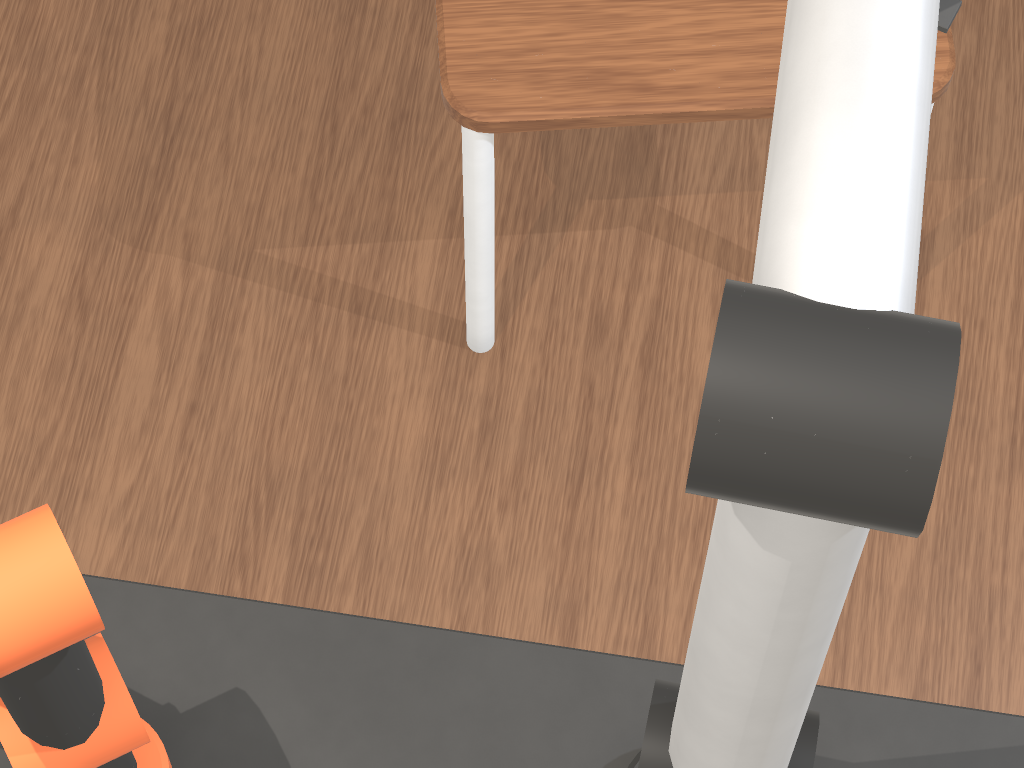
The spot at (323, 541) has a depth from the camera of 2.48 metres.
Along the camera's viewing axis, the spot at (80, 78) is 2.70 metres out.
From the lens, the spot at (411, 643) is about 1.68 metres away.
